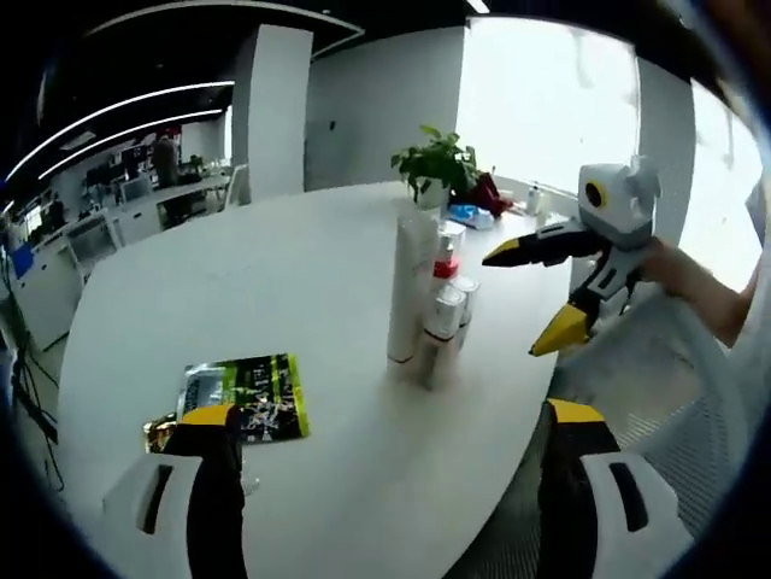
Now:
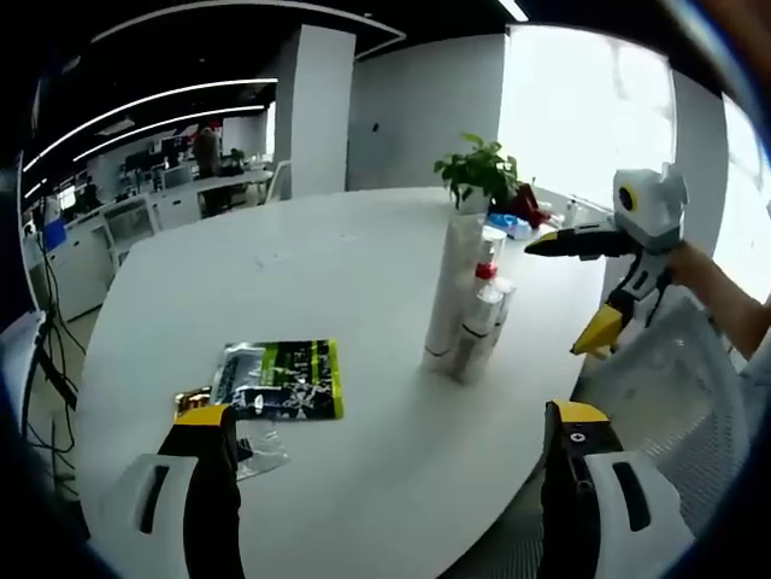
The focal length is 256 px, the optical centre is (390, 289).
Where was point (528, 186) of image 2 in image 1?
[488, 175]
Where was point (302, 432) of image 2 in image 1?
[270, 454]
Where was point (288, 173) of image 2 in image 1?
[245, 177]
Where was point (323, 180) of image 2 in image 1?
[281, 181]
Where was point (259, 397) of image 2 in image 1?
hidden
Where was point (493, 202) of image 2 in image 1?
[452, 193]
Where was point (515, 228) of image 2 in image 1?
[476, 218]
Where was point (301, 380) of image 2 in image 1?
[263, 399]
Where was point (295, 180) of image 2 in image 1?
[254, 183]
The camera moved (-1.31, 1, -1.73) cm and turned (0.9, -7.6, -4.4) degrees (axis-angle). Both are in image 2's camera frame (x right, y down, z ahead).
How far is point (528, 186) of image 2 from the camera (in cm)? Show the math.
Same point in image 1: (488, 175)
Lens distortion: too large to triangulate
Estimated depth ≈ 94.9 cm
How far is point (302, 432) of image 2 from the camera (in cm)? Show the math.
Same point in image 1: (270, 454)
Lens distortion: too large to triangulate
Estimated depth ≈ 21.6 cm
